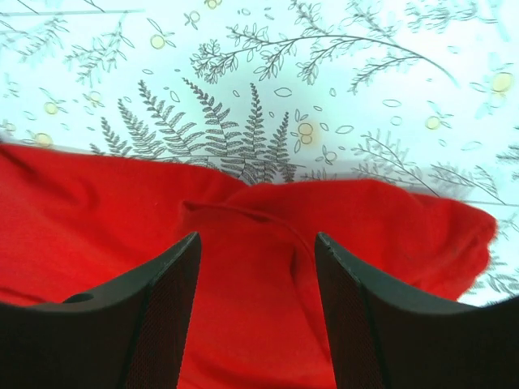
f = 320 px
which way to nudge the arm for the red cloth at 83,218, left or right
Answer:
Left
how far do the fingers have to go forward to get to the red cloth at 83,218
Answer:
Approx. 2.2in
